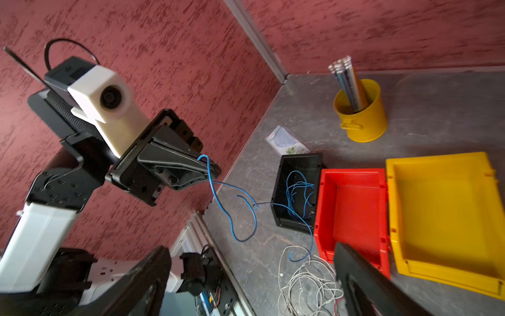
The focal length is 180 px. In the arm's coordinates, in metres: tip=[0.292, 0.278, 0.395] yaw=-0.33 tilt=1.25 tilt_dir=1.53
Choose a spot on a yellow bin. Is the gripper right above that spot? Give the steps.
Yellow bin: at (365, 125)
Going straight down, the gripper lands at: (382, 294)
Gap right in the image ~ 0.094 m (measured parallel to the ground, though from here the point appears left of the landing spot)
Gap up in the image ~ 0.289 m
Image right, in the arm's axes = (cos(yaw), sin(yaw)) = (cos(-0.33), sin(-0.33)) = (0.946, -0.324)
Image up, in the arm's axes = (-sin(yaw), cos(yaw)) = (0.324, 0.946)
Move = gap right * image right + gap up * image up = 0.094 * (0.946, -0.324) + 0.289 * (0.324, 0.946) = (0.183, 0.243) m
Goal = tip + move = (0.292, 0.278) + (0.183, 0.243) = (0.475, 0.521) m
Distance to move = sqrt(0.183**2 + 0.243**2) = 0.304 m
Lined up (within 0.02 m)? 0.304 >= 0.02, so no
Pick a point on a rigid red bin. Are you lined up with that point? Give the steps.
Rigid red bin: at (351, 214)
Going straight down, the gripper lands at: (382, 294)
Gap right in the image ~ -0.005 m
Gap up in the image ~ 0.139 m
Image right, in the arm's axes = (cos(yaw), sin(yaw)) = (cos(-0.33), sin(-0.33)) = (0.946, -0.324)
Image up, in the arm's axes = (-sin(yaw), cos(yaw)) = (0.324, 0.946)
Move = gap right * image right + gap up * image up = -0.005 * (0.946, -0.324) + 0.139 * (0.324, 0.946) = (0.040, 0.133) m
Goal = tip + move = (0.292, 0.278) + (0.040, 0.133) = (0.332, 0.411) m
Distance to move = sqrt(0.040**2 + 0.133**2) = 0.139 m
Lined up (within 0.02 m)? 0.139 >= 0.02, so no
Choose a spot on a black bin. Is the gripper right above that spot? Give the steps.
Black bin: at (307, 162)
Going straight down, the gripper lands at: (382, 294)
Gap right in the image ~ -0.063 m
Gap up in the image ~ 0.276 m
Image right, in the arm's axes = (cos(yaw), sin(yaw)) = (cos(-0.33), sin(-0.33)) = (0.946, -0.324)
Image up, in the arm's axes = (-sin(yaw), cos(yaw)) = (0.324, 0.946)
Move = gap right * image right + gap up * image up = -0.063 * (0.946, -0.324) + 0.276 * (0.324, 0.946) = (0.030, 0.282) m
Goal = tip + move = (0.292, 0.278) + (0.030, 0.282) = (0.322, 0.560) m
Distance to move = sqrt(0.030**2 + 0.282**2) = 0.284 m
Lined up (within 0.02 m)? 0.284 >= 0.02, so no
